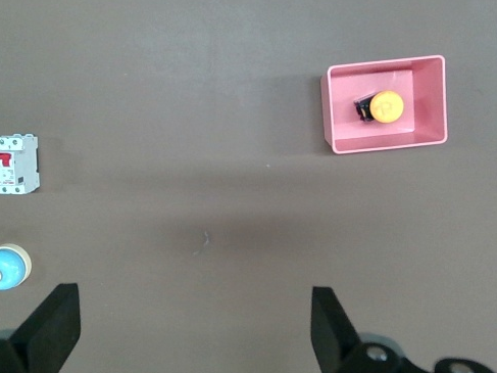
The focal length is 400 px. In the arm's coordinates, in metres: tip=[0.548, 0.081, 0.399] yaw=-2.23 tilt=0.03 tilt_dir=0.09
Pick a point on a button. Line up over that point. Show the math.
Button: at (388, 107)
Going straight down, the gripper lands at: (220, 167)
Error right in the picture ≈ 0.204 m
Error up in the picture ≈ 0.081 m
Picture right, in the arm's axes = (cos(yaw), sin(yaw)) = (cos(-2.23), sin(-2.23)) = (-0.612, -0.790)
Picture up, in the arm's axes = (-sin(yaw), cos(yaw)) = (0.790, -0.612)
Move = error right × picture right + error up × picture up = 0.204 × (-0.612, -0.790) + 0.081 × (0.790, -0.612) = (-0.061, -0.211) m
New position = tip + move = (0.548, 0.081) + (-0.061, -0.211) = (0.487, -0.130) m
Length of the move = √((-0.061)² + (-0.211)²) = 0.220 m
Lined up before moving (within 0.02 m)? 0.220 ≥ 0.02, so no
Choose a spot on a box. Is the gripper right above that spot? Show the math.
Box: at (386, 143)
Going straight down, the gripper lands at: (220, 167)
Error right in the picture ≈ 0.215 m
Error up in the picture ≈ 0.035 m
Picture right, in the arm's axes = (cos(yaw), sin(yaw)) = (cos(-2.23), sin(-2.23)) = (-0.612, -0.790)
Picture up, in the arm's axes = (-sin(yaw), cos(yaw)) = (0.790, -0.612)
Move = error right × picture right + error up × picture up = 0.215 × (-0.612, -0.790) + 0.035 × (0.790, -0.612) = (-0.104, -0.191) m
New position = tip + move = (0.548, 0.081) + (-0.104, -0.191) = (0.444, -0.110) m
Length of the move = √((-0.104)² + (-0.191)²) = 0.217 m
Lined up (within 0.02 m)? 0.217 ≥ 0.02, so no
